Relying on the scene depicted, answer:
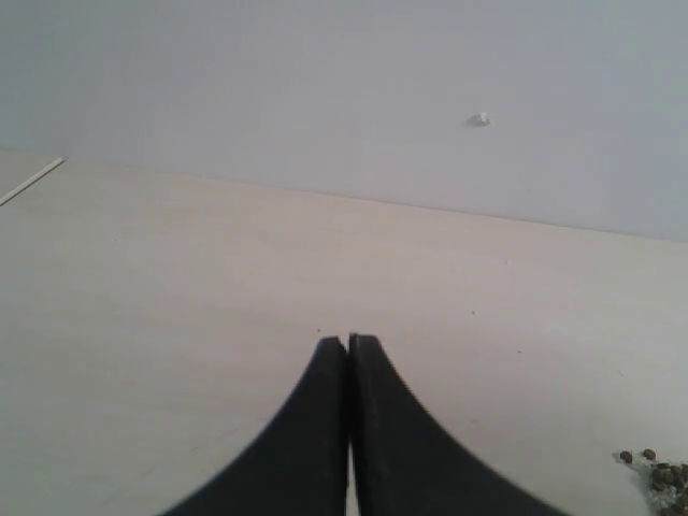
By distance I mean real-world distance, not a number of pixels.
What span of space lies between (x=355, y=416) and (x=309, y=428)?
1.9 cm

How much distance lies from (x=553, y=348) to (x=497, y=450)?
0.478ft

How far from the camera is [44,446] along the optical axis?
323mm

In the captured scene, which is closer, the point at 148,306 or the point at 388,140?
the point at 148,306

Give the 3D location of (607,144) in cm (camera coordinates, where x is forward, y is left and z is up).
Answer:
(66.5, -33.1, 11.2)

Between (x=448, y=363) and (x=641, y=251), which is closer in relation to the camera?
(x=448, y=363)

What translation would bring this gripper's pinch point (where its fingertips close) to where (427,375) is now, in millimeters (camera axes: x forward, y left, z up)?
(303, -66, -81)

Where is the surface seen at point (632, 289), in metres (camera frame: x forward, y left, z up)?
(0.593, -0.323, -0.062)

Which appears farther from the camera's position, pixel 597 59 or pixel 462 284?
pixel 597 59

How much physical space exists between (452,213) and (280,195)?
9.11 inches

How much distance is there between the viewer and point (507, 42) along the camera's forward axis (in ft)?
1.971

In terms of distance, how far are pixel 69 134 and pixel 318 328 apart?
436 millimetres

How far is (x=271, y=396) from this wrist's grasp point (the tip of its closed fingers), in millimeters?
280

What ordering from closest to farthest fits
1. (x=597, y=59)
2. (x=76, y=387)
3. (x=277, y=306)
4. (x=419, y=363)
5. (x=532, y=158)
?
(x=76, y=387) < (x=419, y=363) < (x=277, y=306) < (x=597, y=59) < (x=532, y=158)

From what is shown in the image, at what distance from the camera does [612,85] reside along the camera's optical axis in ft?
2.052

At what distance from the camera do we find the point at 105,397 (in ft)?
1.187

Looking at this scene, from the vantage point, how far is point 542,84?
24.64 inches

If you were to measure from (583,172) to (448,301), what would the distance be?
0.301 m

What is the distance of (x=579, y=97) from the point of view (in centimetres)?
63.3

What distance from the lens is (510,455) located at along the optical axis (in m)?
0.365

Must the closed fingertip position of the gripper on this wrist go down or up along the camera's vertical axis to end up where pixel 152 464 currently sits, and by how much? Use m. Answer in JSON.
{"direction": "down", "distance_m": 0.107}

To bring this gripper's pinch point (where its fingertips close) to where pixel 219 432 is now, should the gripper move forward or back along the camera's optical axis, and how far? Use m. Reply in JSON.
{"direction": "forward", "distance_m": 0.229}

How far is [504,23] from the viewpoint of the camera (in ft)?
1.933

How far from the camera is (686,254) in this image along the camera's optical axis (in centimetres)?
69.7

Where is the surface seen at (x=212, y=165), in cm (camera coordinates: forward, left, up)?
(68.7, 16.8, 9.0)

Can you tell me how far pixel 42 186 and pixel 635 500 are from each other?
642 mm

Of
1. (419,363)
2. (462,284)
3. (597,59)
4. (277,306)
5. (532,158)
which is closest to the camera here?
(419,363)
